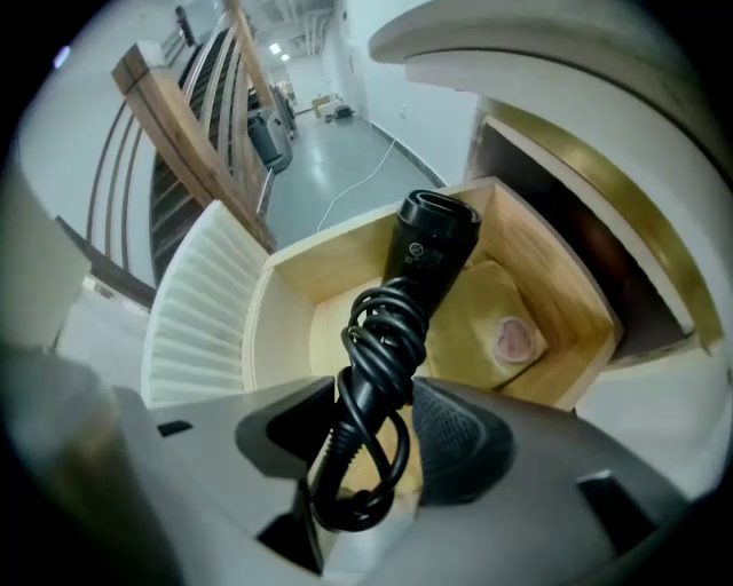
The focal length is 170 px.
Report the depth value at the hair dryer located at [431, 243]. (Unit: inches) Number only. Answer: 4.2
Compare the depth of the point at [281, 143] and the point at [345, 267]; which is closer to the camera? Answer: point at [345, 267]
Which one's nearer, the point at [354, 167] or the point at [237, 358]? Answer: point at [237, 358]
What is the direct line distance between the point at [345, 267] and the hair dryer located at [431, 243]? (Unit: inches) Number only. Answer: 4.8
depth of the point at [451, 232]
(Unit: inches) Number only. Answer: 4.0
Guess how far the point at [215, 342] is from the lens. (Unit: inches) Number only. Answer: 4.2
